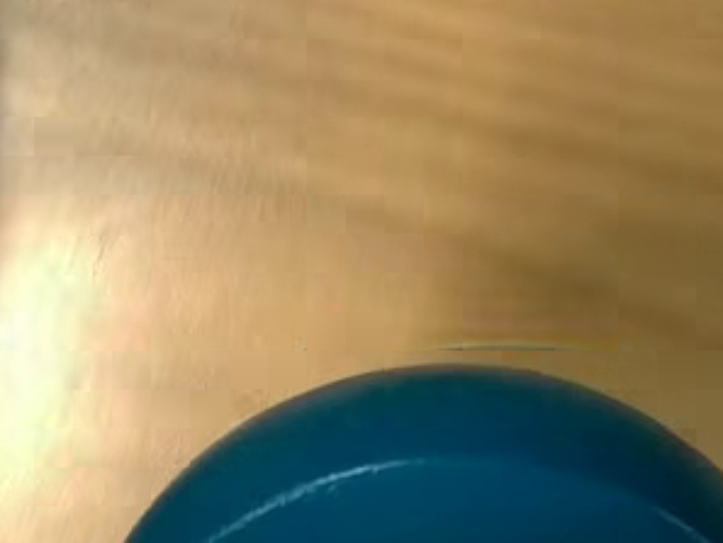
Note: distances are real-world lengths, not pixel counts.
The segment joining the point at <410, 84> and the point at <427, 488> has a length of 9 centimetres.
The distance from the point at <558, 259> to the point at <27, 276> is 9 centimetres.
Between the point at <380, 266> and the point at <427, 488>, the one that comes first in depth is the point at <427, 488>.
